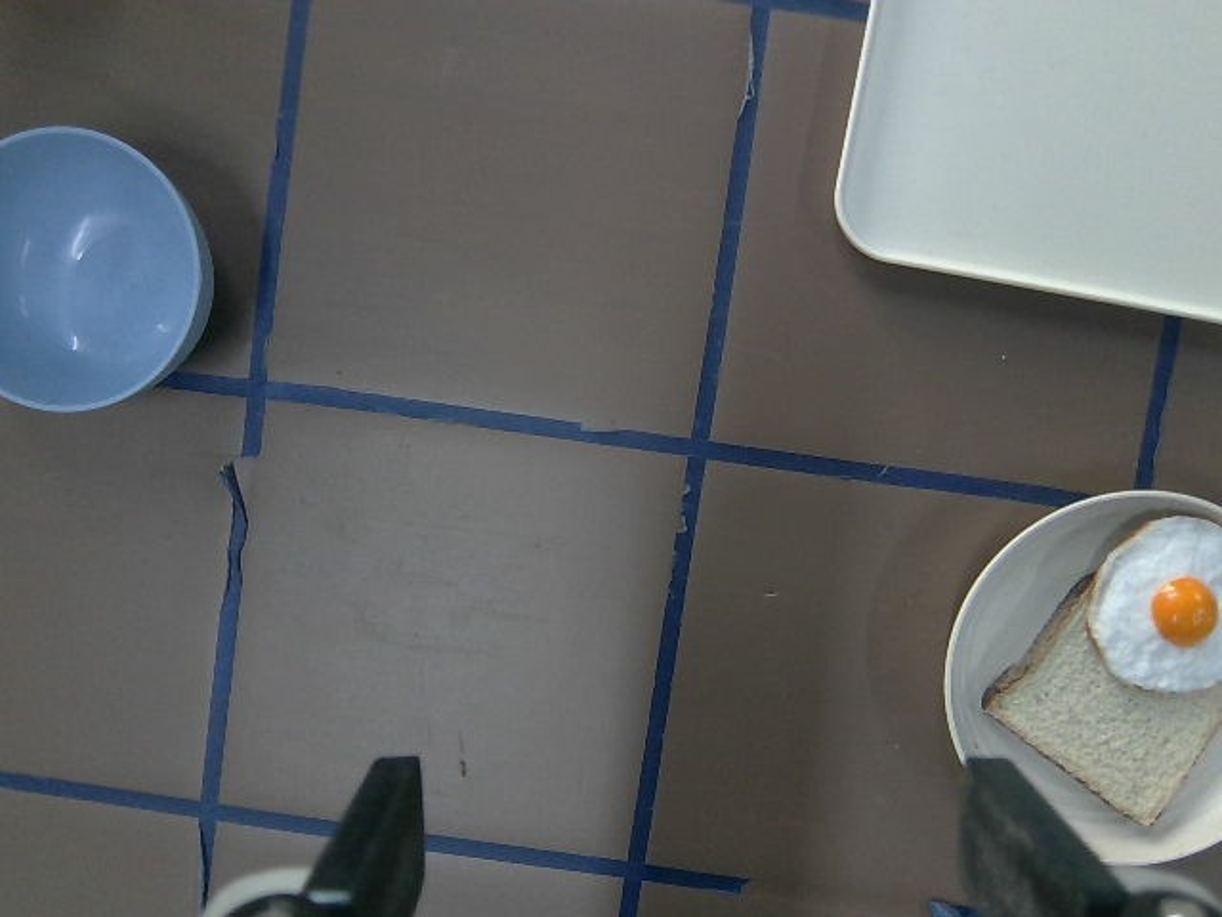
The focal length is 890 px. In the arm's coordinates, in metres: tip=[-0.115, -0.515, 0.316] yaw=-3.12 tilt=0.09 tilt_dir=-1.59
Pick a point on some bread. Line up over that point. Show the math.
Bread: at (1131, 740)
Spot straight below the gripper: (642, 555)
Offset right in the picture ≈ 0.256 m
Offset up in the picture ≈ -0.103 m
Picture right, in the arm's axes = (cos(yaw), sin(yaw)) = (cos(-3.12), sin(-3.12)) = (-1.000, -0.022)
Picture up, in the arm's axes = (-sin(yaw), cos(yaw)) = (0.022, -1.000)
Move = offset right × picture right + offset up × picture up = 0.256 × (-1.000, -0.022) + (-0.103) × (0.022, -1.000) = (-0.258, 0.097) m
New position = tip + move = (-0.115, -0.515) + (-0.258, 0.097) = (-0.373, -0.418) m
Length of the move = √((-0.258)² + 0.097²) = 0.276 m
Lined up already (within 0.02 m)? 0.276 ≥ 0.02, so no
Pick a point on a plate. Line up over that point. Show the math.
Plate: at (1012, 600)
Spot straight below the gripper: (642, 555)
Offset right in the picture ≈ 0.196 m
Offset up in the picture ≈ -0.028 m
Picture right, in the arm's axes = (cos(yaw), sin(yaw)) = (cos(-3.12), sin(-3.12)) = (-1.000, -0.022)
Picture up, in the arm's axes = (-sin(yaw), cos(yaw)) = (0.022, -1.000)
Move = offset right × picture right + offset up × picture up = 0.196 × (-1.000, -0.022) + (-0.028) × (0.022, -1.000) = (-0.197, 0.024) m
New position = tip + move = (-0.115, -0.515) + (-0.197, 0.024) = (-0.312, -0.491) m
Length of the move = √((-0.197)² + 0.024²) = 0.198 m
Lined up already (within 0.02 m)? 0.198 ≥ 0.02, so no
